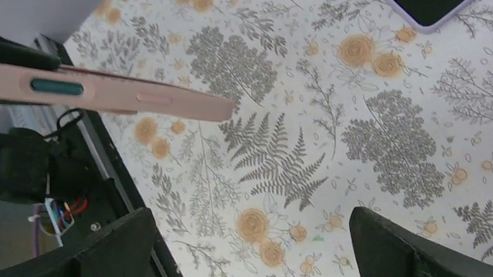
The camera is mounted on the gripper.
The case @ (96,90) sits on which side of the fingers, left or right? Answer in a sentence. For alignment with the case @ (96,90), the direction of travel is left.
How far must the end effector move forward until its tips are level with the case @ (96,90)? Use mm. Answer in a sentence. The fingertips would draw level with the case @ (96,90) after a forward move of 38 millimetres.
